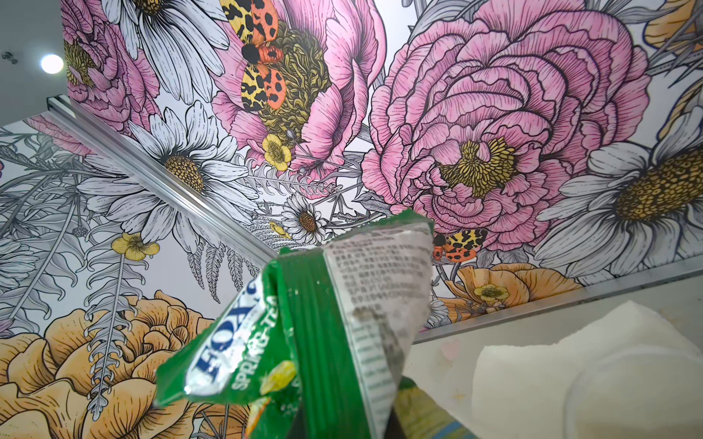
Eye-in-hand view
### How far is point column 139, row 342 beyond point column 603, row 157 as seen from the camera in cm?
11.0

### distance camera point column 324, row 153
In cm, please.
43.0

### Farther one, point column 235, row 265 or point column 358, row 68?
point column 235, row 265

### How much distance lies between point column 235, row 265 and point column 324, row 153, point to point in cm?
34.5

### From this vantage point, how far off is point column 581, row 212 in cm?
36.9

### From the camera, how far is point column 367, row 104 in cm?
36.1

